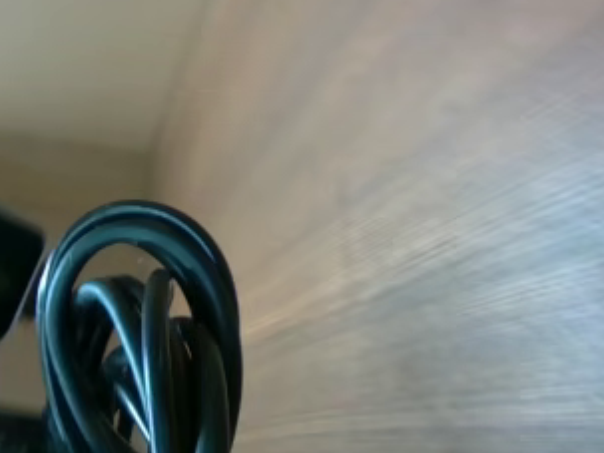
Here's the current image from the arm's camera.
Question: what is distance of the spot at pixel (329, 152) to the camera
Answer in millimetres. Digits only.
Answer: 391

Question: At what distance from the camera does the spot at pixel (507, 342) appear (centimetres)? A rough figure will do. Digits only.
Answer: 24

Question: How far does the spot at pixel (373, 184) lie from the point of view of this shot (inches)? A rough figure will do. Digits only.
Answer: 13

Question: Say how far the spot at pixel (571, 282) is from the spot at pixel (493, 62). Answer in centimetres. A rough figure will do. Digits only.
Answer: 9

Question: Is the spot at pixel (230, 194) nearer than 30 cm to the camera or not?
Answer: No.

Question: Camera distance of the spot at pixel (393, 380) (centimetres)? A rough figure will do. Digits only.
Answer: 30

